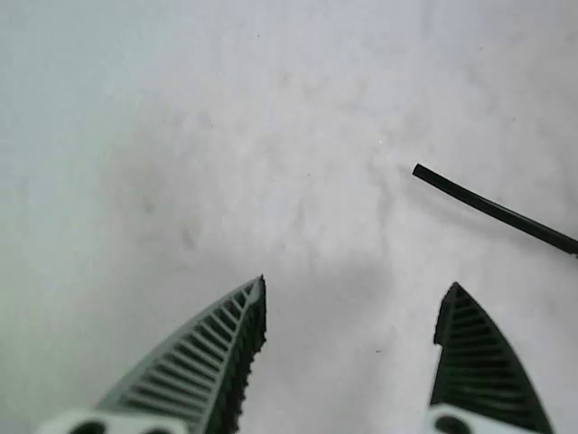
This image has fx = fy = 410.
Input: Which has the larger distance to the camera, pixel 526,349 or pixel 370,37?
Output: Pixel 370,37, it's more distant.
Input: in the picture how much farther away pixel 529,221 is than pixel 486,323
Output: It's 30 millimeters farther away.
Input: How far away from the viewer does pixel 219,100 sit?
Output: 169 millimeters from the camera.
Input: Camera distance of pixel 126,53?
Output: That's 184 millimeters.
